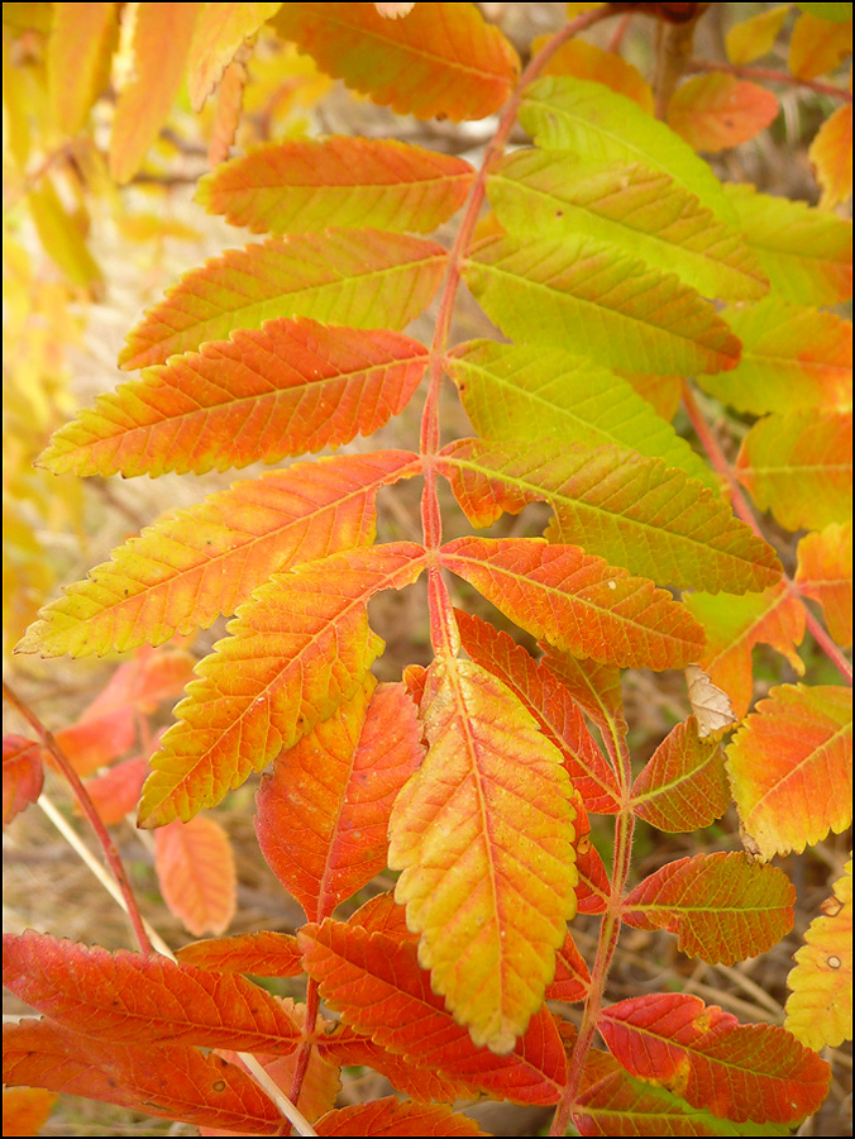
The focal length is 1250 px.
<question>I want to know how far the yellow leaf with orange tip located at 485,854 is from the camera. (Unit: metres) Roughly is fine.</question>
<answer>Depth: 0.15 meters.</answer>
<question>How far does the yellow-green leaf blade located at 218,553 lie from the point of view of this shot (metres)? Roughly is fine.</question>
<answer>The yellow-green leaf blade located at 218,553 sits about 0.17 meters away.</answer>
<question>What's the distance between the spot at pixel 318,38 and the red leaflet located at 424,1015 (metres)? Roughly is fine.</question>
<answer>roughly 0.17 meters</answer>
<question>Okay, the red leaflet located at 424,1015 versus the spot at pixel 622,215: which one's closer to the camera?</question>
<answer>The red leaflet located at 424,1015 is closer to the camera.</answer>
<question>Need depth of the spot at pixel 318,38 from the camera. (Unit: metres) Roughly is fine.</question>
<answer>It's roughly 0.23 meters from the lens.</answer>
<question>In this picture, how far from the camera is the spot at pixel 696,567 (metres)? Roughly is fine.</question>
<answer>About 0.18 meters from the camera.</answer>
<question>Please report the distance between the lens and the spot at pixel 349,635. (Unit: metres) Roughly is fine.</question>
<answer>Close to 0.16 meters.</answer>
